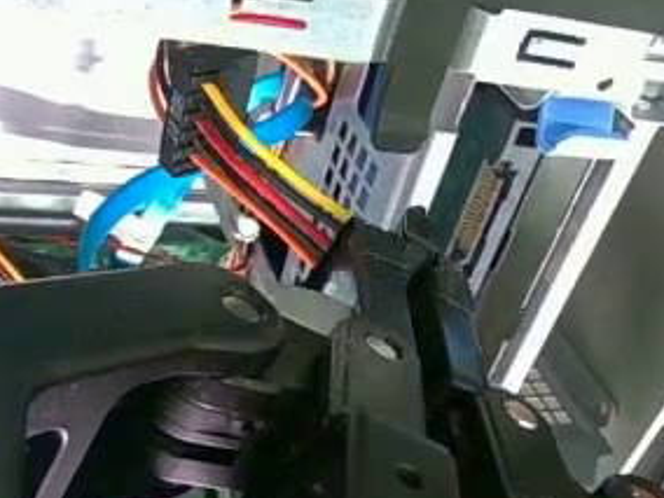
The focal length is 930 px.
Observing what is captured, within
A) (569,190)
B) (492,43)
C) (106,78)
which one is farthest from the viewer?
(106,78)

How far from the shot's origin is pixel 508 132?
17.9 centimetres

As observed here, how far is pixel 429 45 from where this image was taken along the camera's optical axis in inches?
5.64

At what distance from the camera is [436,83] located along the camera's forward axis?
0.484 feet

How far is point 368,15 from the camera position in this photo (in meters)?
0.137

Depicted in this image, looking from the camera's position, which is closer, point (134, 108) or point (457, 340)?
point (457, 340)

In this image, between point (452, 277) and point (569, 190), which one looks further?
point (569, 190)

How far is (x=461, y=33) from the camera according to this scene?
144 millimetres

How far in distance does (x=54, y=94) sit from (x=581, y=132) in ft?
0.649

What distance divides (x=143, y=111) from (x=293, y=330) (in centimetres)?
21.7

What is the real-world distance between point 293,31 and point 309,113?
9.7 cm

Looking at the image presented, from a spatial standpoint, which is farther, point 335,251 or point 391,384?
point 335,251

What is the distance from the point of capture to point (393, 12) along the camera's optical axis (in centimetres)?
14.0

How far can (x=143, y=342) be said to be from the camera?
9.9 cm

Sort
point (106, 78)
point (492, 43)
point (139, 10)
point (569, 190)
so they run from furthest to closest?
point (106, 78) > point (569, 190) > point (492, 43) > point (139, 10)

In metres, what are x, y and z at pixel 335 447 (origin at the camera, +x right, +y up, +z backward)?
(0.000, -0.021, -0.095)

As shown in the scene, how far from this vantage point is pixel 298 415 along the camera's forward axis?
116mm

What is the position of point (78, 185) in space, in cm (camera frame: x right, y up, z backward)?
(-8.9, 2.2, -33.0)

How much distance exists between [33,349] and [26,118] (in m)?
0.240

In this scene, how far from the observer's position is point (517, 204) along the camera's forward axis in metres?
0.190

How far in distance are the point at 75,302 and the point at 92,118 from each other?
0.763ft

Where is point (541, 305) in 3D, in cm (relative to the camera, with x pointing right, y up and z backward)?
(4.7, -1.3, -20.9)

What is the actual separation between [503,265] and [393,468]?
11.2cm
